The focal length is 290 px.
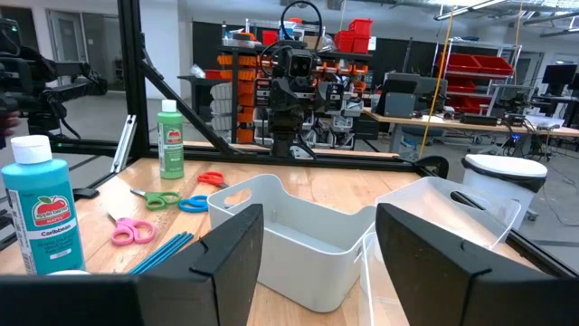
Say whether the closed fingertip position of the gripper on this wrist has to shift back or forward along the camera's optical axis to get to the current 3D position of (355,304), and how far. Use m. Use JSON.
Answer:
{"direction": "forward", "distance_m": 0.213}

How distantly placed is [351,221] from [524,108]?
9.257 ft

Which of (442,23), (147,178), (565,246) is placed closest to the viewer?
(147,178)

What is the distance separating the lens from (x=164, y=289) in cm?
4.1

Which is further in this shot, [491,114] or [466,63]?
[466,63]

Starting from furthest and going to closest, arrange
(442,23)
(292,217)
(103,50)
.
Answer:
(103,50) > (442,23) > (292,217)

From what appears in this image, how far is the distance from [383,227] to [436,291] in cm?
3.1

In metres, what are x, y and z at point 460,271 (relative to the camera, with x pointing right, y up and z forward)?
(0.036, -0.022, 0.061)

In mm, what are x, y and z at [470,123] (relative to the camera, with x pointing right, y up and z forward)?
(1409, 323, 2285)

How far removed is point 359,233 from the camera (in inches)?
15.76

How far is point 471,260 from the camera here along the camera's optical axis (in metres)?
0.064

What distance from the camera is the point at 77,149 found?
0.726 meters

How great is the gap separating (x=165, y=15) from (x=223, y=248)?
5.069m

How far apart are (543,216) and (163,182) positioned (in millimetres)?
3035

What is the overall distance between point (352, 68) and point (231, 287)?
2.303 metres

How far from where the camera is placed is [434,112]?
8.494 ft

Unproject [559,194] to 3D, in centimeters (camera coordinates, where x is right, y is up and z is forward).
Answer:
(272.2, -29.7, 295.4)

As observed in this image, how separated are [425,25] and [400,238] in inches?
200.79

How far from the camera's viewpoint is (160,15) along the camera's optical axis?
4.259 meters

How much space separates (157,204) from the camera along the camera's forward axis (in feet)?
1.672

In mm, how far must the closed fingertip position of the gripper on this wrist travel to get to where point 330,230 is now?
327

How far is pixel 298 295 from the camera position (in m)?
0.310

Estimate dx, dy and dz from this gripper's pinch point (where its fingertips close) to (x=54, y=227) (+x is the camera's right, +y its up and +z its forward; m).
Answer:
(-0.236, -0.041, 0.169)

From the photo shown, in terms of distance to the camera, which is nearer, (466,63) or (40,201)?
(40,201)

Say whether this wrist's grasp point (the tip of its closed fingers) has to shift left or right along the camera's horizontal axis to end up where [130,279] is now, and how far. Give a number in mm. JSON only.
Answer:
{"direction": "left", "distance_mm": 30}

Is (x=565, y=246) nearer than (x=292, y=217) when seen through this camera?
No

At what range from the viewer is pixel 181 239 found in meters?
0.411
